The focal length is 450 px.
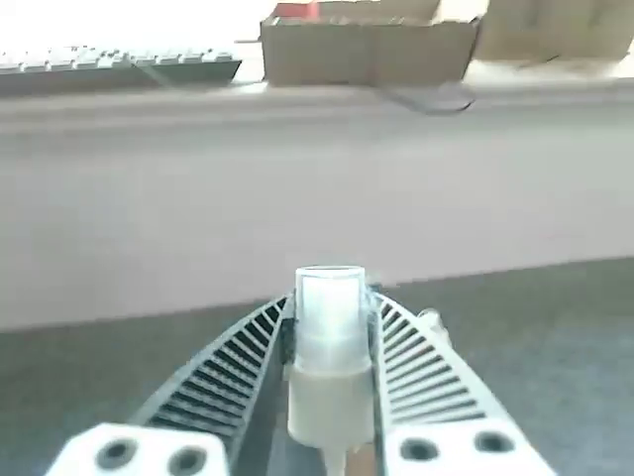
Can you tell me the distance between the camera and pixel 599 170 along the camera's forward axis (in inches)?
21.98

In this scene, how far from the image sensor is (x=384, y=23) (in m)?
0.39

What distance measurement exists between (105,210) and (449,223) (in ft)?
1.30

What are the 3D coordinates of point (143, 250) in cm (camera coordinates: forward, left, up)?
(50.1, 19.3, -1.6)

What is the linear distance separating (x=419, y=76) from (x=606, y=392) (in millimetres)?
372

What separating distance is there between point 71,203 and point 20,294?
13.4 centimetres

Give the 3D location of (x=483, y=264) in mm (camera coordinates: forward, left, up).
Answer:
(604, -226, -38)

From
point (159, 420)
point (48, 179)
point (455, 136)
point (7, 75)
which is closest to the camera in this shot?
point (159, 420)

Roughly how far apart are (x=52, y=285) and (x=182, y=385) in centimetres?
48.7

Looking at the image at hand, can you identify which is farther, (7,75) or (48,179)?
(48,179)

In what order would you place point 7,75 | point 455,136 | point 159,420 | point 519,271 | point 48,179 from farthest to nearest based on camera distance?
point 519,271 > point 455,136 > point 48,179 > point 7,75 > point 159,420

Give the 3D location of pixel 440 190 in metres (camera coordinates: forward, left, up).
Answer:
(0.532, -0.147, 0.054)

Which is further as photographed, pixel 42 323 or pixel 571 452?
pixel 42 323

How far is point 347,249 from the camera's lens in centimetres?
55.0

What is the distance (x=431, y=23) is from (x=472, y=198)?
225 mm

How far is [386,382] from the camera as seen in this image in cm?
9.7

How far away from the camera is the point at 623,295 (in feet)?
1.90

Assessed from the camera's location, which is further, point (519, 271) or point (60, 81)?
point (519, 271)

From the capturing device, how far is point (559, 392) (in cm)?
46.0

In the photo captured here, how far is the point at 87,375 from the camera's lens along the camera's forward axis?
474 mm

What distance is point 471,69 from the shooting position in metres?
0.48

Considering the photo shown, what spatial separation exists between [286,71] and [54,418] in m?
0.40

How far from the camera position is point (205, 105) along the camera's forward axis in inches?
16.79
